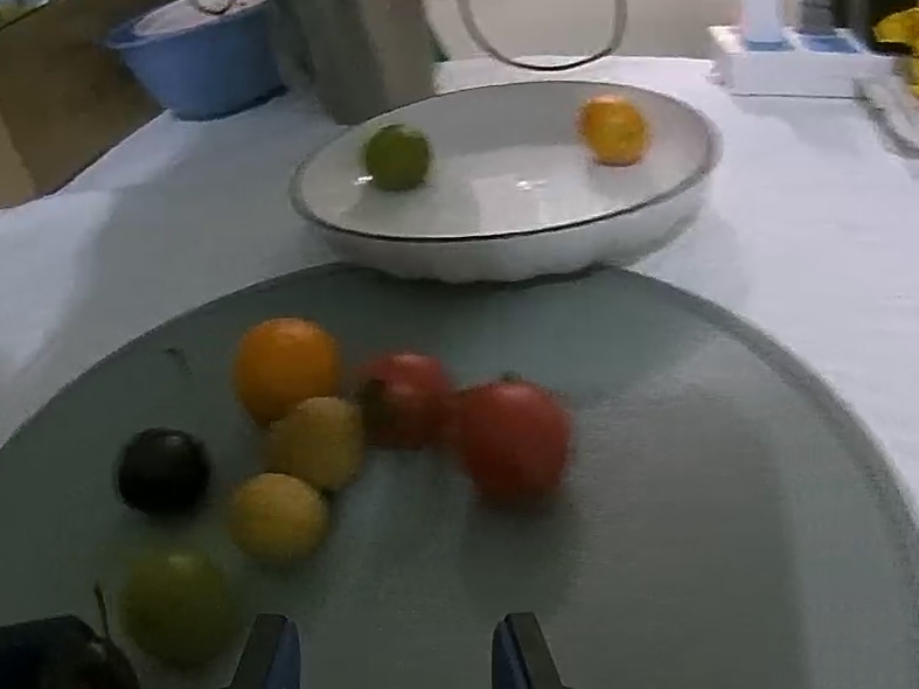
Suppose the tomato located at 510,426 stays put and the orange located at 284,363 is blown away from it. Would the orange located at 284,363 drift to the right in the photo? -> no
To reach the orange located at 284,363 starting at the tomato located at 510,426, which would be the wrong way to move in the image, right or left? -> right
